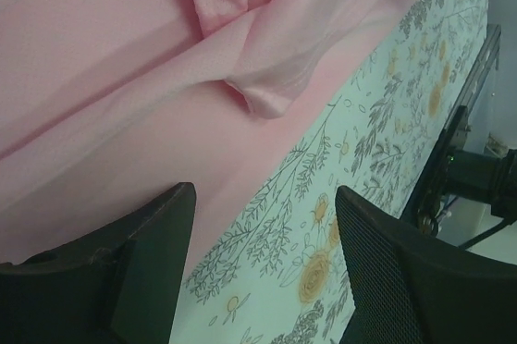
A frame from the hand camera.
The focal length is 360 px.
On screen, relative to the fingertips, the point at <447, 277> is lower.
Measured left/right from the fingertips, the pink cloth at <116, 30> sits 4.9 centimetres left.
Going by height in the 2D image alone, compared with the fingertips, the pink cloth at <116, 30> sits higher.
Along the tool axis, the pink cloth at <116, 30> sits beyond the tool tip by 2.6 centimetres.
